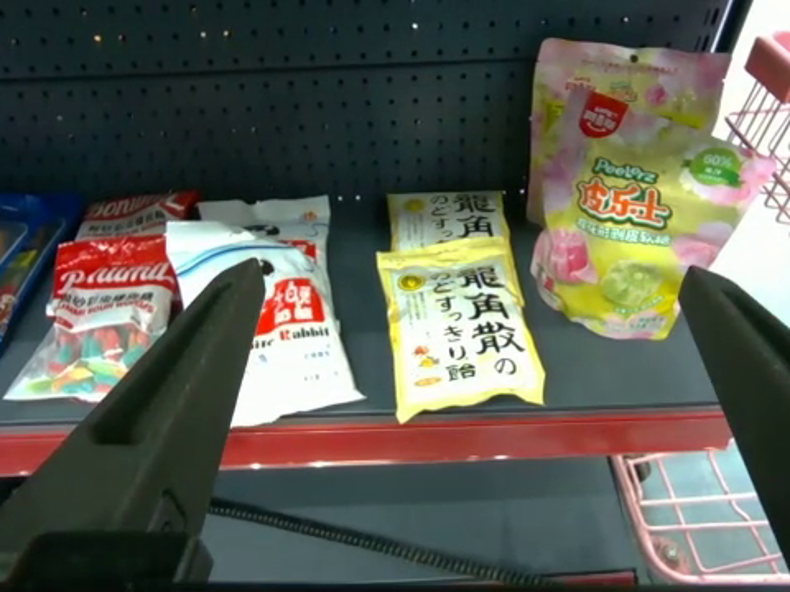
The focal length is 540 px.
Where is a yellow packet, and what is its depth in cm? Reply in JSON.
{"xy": [461, 321], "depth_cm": 46.7}
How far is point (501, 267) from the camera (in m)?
0.514
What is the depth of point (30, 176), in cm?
56.2
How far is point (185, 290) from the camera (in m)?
0.448
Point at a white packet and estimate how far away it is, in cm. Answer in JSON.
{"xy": [280, 305], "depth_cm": 43.9}
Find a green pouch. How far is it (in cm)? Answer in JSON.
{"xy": [632, 196], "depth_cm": 41.3}
